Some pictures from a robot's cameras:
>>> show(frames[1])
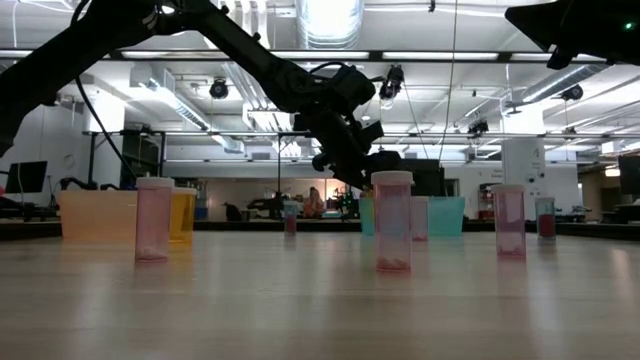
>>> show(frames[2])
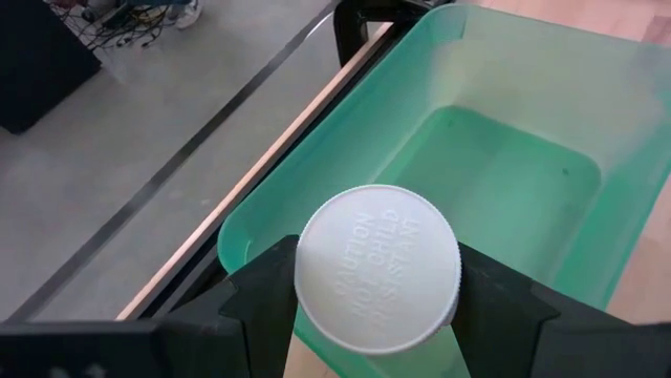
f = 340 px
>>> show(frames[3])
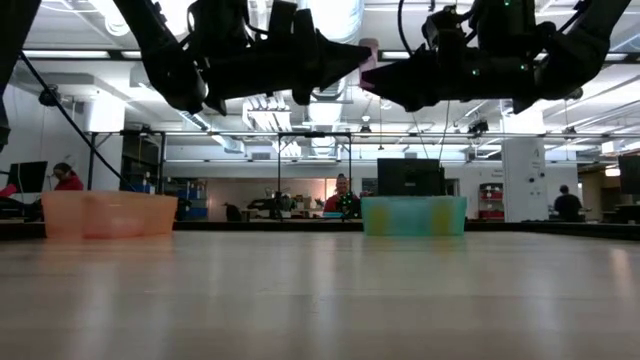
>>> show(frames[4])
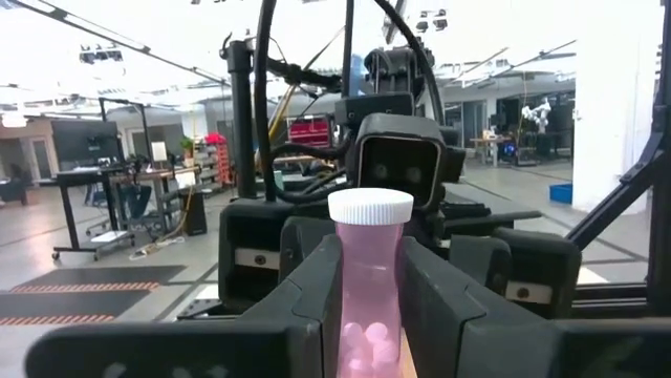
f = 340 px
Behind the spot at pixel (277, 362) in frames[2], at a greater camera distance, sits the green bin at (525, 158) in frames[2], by 120 millimetres.
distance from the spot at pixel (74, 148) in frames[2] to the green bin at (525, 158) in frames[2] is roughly 2026 millimetres
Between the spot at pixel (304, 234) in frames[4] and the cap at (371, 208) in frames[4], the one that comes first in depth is the cap at (371, 208) in frames[4].
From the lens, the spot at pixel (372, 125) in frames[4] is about 184 millimetres away.
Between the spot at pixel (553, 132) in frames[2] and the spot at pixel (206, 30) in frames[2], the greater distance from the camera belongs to the spot at pixel (206, 30) in frames[2].
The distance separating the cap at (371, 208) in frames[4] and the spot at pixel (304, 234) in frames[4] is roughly 77 millimetres.
